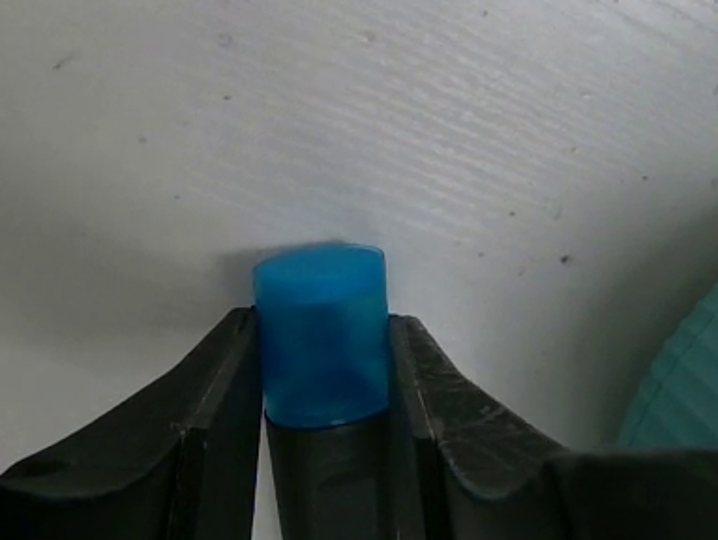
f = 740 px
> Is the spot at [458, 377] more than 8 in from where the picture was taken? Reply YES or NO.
NO
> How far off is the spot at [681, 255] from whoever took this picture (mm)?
168 mm
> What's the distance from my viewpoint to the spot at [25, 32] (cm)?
12.7 cm
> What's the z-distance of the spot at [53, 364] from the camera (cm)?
15.0 cm
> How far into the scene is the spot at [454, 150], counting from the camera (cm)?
14.9 cm
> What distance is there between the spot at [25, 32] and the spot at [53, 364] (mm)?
66 mm
